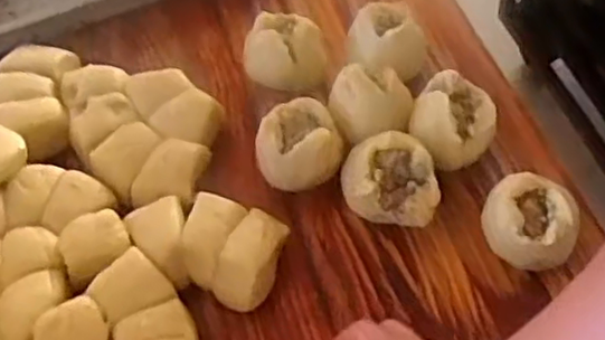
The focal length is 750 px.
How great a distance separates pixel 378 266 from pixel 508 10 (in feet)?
3.816

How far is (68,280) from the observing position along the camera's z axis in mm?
586

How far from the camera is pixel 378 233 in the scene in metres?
0.629

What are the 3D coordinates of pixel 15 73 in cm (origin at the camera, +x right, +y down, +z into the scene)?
(-26.7, -9.1, 70.6)

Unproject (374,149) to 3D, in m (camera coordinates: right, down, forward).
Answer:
(0.059, -0.017, 0.609)

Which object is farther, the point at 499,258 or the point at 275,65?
the point at 275,65

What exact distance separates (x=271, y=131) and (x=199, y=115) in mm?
80

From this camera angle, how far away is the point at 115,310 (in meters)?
0.562

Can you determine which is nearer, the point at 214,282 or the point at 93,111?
the point at 214,282

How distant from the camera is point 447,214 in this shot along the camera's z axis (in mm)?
632

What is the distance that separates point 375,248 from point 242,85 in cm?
21.8

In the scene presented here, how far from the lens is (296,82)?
2.292 ft

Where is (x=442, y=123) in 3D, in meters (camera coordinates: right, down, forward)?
(0.118, -0.039, 0.623)

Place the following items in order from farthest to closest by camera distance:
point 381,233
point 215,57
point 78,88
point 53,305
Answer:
point 215,57
point 78,88
point 381,233
point 53,305

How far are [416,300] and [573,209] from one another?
0.460ft

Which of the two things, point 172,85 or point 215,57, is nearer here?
point 172,85

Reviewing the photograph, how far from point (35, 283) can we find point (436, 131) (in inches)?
13.28

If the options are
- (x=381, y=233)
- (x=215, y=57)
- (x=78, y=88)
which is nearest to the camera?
(x=381, y=233)

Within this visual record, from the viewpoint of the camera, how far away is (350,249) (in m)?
0.627

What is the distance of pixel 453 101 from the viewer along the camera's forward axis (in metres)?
0.638

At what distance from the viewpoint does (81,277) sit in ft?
1.934

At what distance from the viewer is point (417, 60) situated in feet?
2.251

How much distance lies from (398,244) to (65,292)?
0.263 meters
